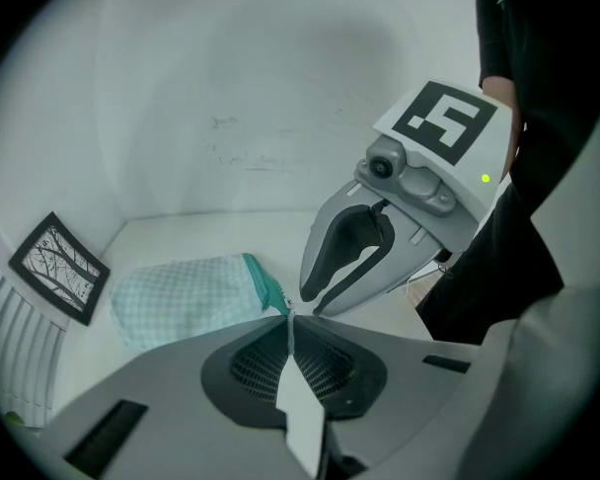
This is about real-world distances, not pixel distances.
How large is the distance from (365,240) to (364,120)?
33.3 centimetres

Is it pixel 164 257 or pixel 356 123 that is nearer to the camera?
pixel 164 257

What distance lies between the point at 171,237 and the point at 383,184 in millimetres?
377

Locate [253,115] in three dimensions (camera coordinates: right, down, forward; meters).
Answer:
(-0.090, -0.249, 0.236)

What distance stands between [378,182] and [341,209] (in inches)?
1.48

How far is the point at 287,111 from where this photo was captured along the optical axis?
0.807 feet

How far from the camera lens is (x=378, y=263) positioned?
3.76 inches

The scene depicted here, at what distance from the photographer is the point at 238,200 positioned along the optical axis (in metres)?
0.34

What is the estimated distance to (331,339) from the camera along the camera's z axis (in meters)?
0.07

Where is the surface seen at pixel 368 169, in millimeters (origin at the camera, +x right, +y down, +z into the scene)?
(51, -52, 100)

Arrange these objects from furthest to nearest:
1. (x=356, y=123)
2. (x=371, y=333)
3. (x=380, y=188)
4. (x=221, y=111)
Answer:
(x=356, y=123) → (x=221, y=111) → (x=380, y=188) → (x=371, y=333)

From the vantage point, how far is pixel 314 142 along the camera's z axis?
0.980ft

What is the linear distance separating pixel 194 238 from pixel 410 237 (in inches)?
13.56

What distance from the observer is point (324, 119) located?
0.27 m

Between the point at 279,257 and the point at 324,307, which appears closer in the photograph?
the point at 324,307

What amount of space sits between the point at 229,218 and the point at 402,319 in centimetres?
40.4

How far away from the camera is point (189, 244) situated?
255mm

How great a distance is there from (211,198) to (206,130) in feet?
0.50

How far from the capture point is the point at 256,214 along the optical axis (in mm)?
361

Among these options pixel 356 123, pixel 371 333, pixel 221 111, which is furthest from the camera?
pixel 356 123

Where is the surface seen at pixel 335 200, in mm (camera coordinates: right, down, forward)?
(33, -36, 134)

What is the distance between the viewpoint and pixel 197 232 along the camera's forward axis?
0.930ft

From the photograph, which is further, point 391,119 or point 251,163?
point 251,163
